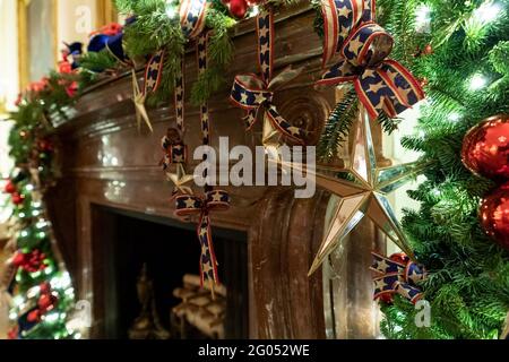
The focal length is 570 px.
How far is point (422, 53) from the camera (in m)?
1.007
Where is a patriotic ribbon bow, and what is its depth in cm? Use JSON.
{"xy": [265, 87], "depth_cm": 109.1}
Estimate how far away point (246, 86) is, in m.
1.084
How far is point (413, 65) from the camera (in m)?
1.009
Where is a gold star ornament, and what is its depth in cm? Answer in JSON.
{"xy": [362, 191], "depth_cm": 98.9}
